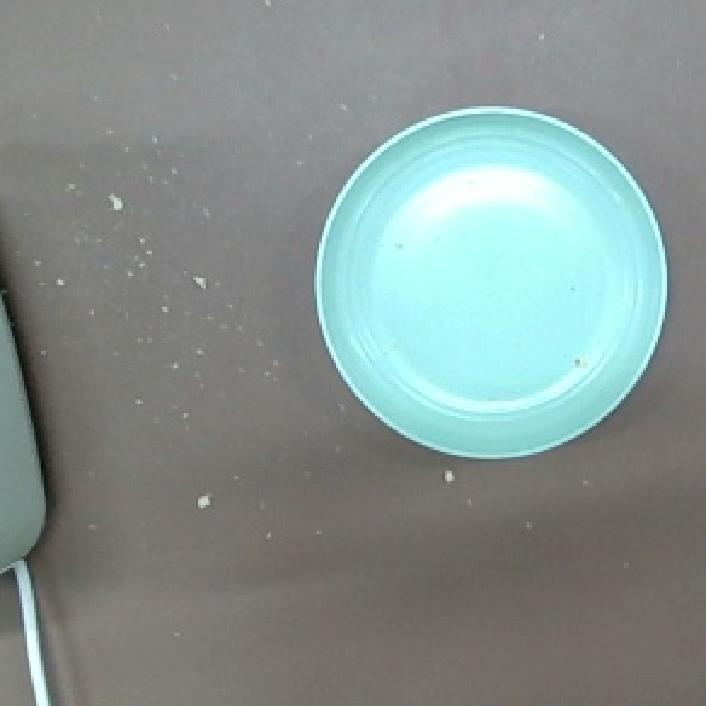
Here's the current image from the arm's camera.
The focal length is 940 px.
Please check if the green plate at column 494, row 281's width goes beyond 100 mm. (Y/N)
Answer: Y
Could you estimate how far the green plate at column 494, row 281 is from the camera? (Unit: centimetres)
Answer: 54.7 cm.
